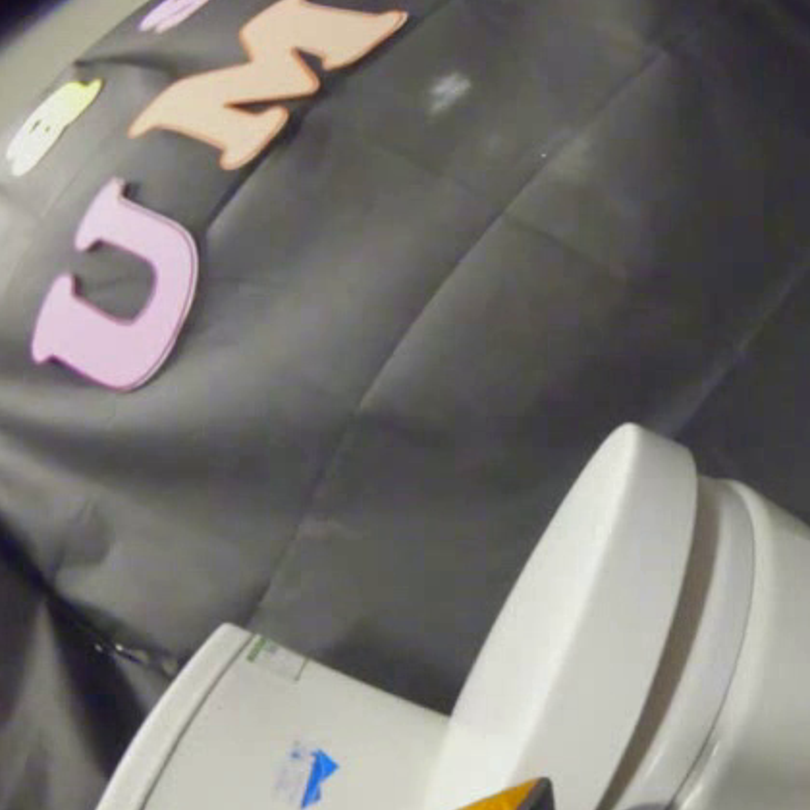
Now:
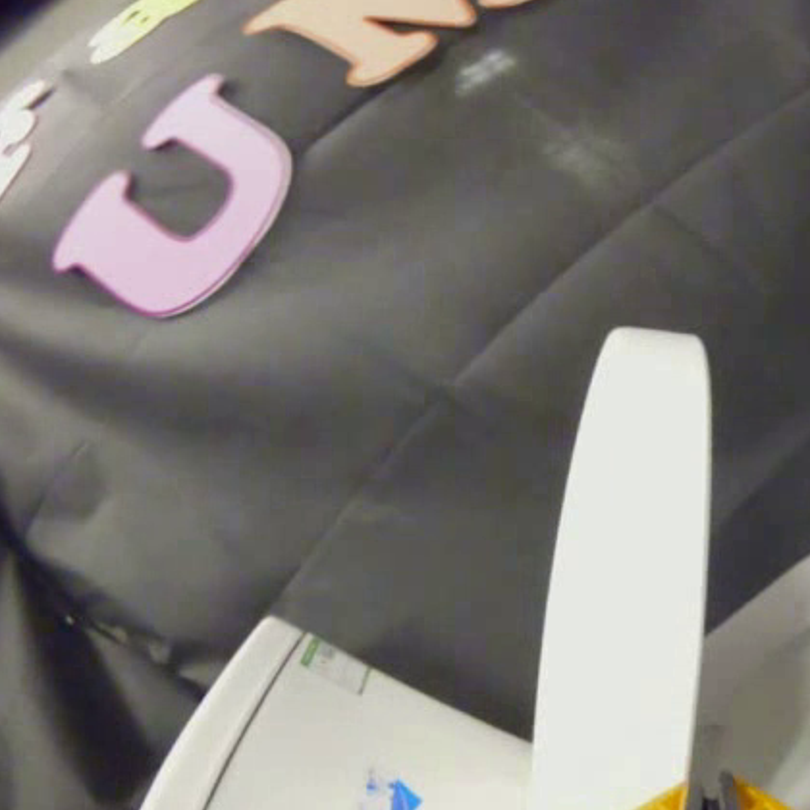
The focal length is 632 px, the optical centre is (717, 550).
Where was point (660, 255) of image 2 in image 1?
[518, 262]
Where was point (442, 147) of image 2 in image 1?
[315, 206]
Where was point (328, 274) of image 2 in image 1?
[247, 333]
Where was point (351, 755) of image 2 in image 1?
[282, 730]
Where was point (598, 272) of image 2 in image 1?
[464, 288]
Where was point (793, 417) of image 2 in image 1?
[681, 391]
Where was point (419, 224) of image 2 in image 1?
[309, 277]
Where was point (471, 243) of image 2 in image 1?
[353, 285]
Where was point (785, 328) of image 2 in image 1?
[655, 306]
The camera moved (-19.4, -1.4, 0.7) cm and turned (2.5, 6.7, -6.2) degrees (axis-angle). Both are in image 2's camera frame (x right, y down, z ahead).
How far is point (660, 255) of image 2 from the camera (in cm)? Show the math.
Match in image 1: (518, 262)
Lens distortion: too large to triangulate
Depth by eye: about 60.1 cm
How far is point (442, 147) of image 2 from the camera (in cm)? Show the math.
Match in image 1: (315, 206)
Lens distortion: too large to triangulate
Depth by eye: about 48.1 cm
